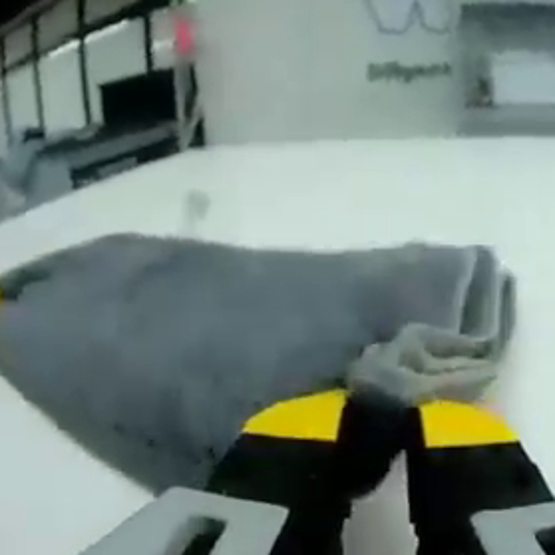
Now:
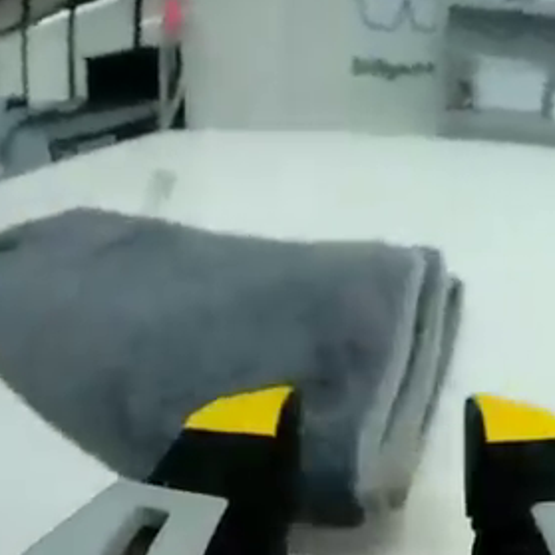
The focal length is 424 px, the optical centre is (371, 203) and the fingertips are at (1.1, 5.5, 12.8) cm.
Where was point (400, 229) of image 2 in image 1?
[434, 230]
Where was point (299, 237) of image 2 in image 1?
[335, 248]
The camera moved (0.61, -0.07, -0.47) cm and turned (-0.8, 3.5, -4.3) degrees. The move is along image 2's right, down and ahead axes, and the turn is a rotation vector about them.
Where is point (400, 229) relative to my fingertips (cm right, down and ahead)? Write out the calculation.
Match in image 1: (434, 230)
Lens distortion: small
With the camera's turn undone = (434, 230) rotated by (0.8, -3.5, 4.3) degrees = (406, 228)
Shift in x = 406 - 400 = 6 px, too small to triangulate
Depth ≈ 38.9 cm
Right of the camera = (x - centre x) · depth / focal length = (400 - 371) · 38.9 / 424 = 2.7 cm
Down from the camera = (y - centre y) · depth / focal length = (229 - 203) · 38.9 / 424 = 2.4 cm
Offset = (right, down, depth) - fingertips = (2.7, 2.4, 38.9) - (1.1, 5.5, 12.8) = (1.6, -3.1, 26.1) cm
Would closing now pinch that exact spot? no
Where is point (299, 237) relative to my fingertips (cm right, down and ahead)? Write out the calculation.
Match in image 1: (335, 248)
Lens distortion: small
With the camera's turn undone = (335, 248) rotated by (0.8, -3.5, 4.3) degrees = (306, 239)
Shift in x = 306 - 299 = 7 px, too small to triangulate
Depth ≈ 36.4 cm
Right of the camera = (x - centre x) · depth / focal length = (299 - 371) · 36.4 / 424 = -6.2 cm
Down from the camera = (y - centre y) · depth / focal length = (237 - 203) · 36.4 / 424 = 2.9 cm
Offset = (right, down, depth) - fingertips = (-6.2, 2.9, 36.4) - (1.1, 5.5, 12.8) = (-7.3, -2.6, 23.6) cm
Would closing now pinch that exact spot? no
